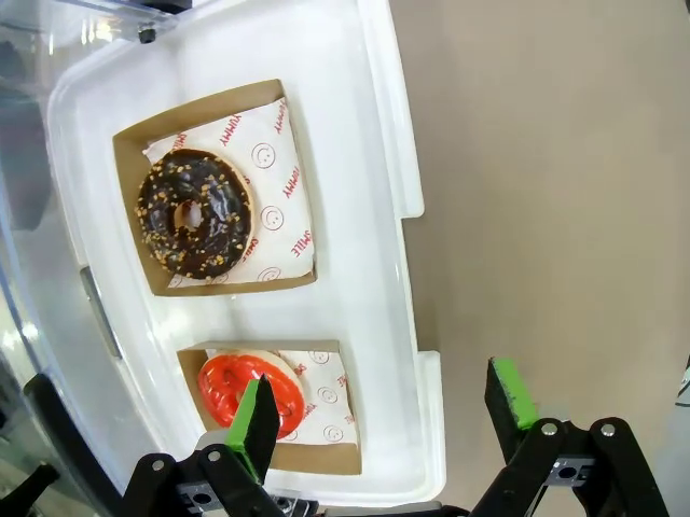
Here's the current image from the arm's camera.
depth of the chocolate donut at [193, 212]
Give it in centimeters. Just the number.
26.3
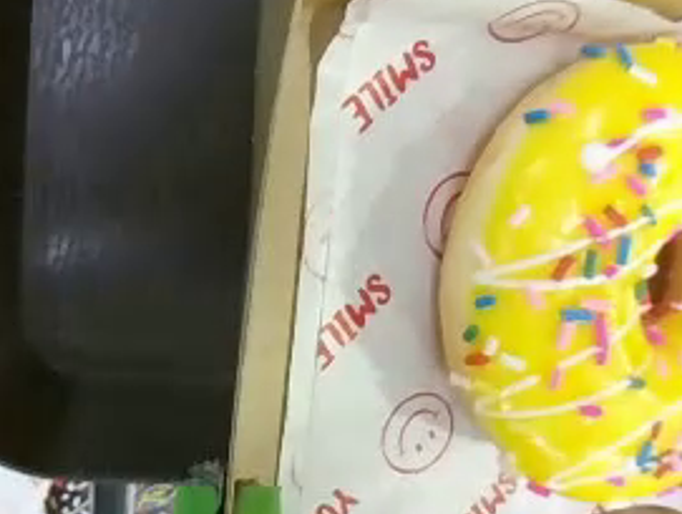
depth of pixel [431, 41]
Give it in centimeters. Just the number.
17.0
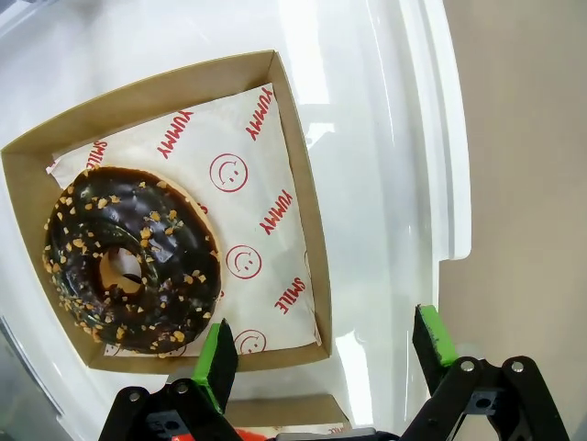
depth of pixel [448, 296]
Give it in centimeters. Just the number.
17.5
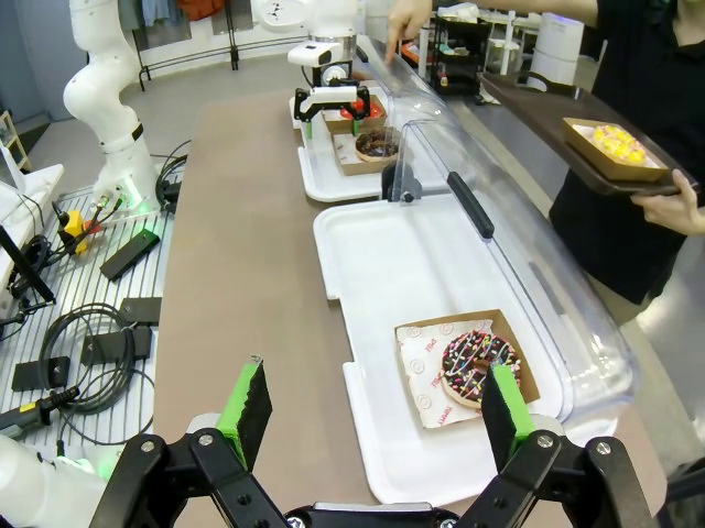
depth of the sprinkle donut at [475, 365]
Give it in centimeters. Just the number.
42.3
